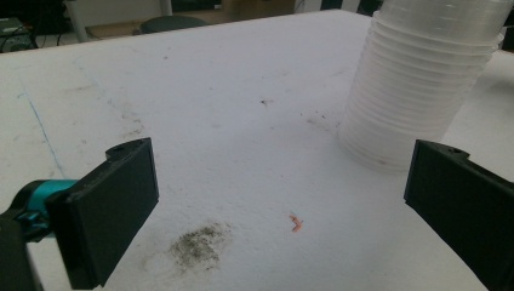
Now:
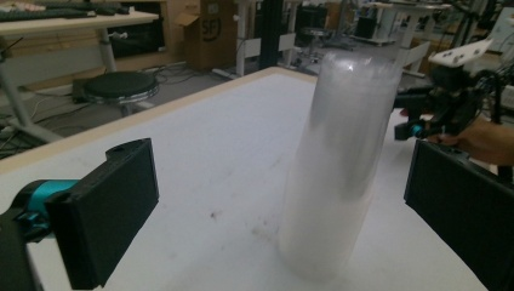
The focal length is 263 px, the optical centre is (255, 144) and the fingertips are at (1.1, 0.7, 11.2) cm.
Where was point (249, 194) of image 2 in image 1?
[306, 92]
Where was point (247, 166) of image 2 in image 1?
[305, 72]
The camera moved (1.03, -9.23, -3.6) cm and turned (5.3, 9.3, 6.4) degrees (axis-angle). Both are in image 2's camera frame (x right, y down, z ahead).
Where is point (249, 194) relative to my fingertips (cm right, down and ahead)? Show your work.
In image 1: (306, 92)
Lens distortion: small
With the camera's turn undone = (306, 92) rotated by (-5.3, -9.3, -6.4) degrees = (258, 115)
Shift in y = 115 − 194 = -79 px
Pixels from centre = 115 − 144 = -29 px
Depth = (focal length × move down − pixels from centre × move ahead) / shift = (263 × (-9.23) − (-29) × (-3.6)) / (-79) = (-2427.49 − 104.4) / (-79) = -2531.89 / (-79) = 32.0 cm
Right of the camera = (x − centre x) × depth / focal length = (249 − 255) × 32.0 / 263 = -0.7 cm
Down from the camera = (y − centre y) × depth / focal length = (194 − 144) × 32.0 / 263 = 6.1 cm
From the fingertips = (right, down, depth) − fingertips = (-0.7, 6.1, 32.0) − (1.1, 0.7, 11.2) = (-1.8, 5.4, 20.8) cm
Between the fingers? no
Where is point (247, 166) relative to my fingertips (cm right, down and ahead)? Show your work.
In image 1: (305, 72)
Lens distortion: small
With the camera's turn undone = (305, 72) rotated by (-5.3, -9.3, -6.4) degrees = (255, 96)
Shift in y = 96 − 166 = -70 px
Pixels from centre = 96 − 144 = -48 px
Depth = (focal length × move down − pixels from centre × move ahead) / shift = (263 × (-9.23) − (-48) × (-3.6)) / (-70) = (-2427.49 − 172.8) / (-70) = -2600.29 / (-70) = 37.1 cm
Right of the camera = (x − centre x) × depth / focal length = (247 − 255) × 37.1 / 263 = -1.1 cm
Down from the camera = (y − centre y) × depth / focal length = (166 − 144) × 37.1 / 263 = 3.1 cm
From the fingertips = (right, down, depth) − fingertips = (-1.1, 3.1, 37.1) − (1.1, 0.7, 11.2) = (-2.2, 2.4, 25.9) cm
Between the fingers? no
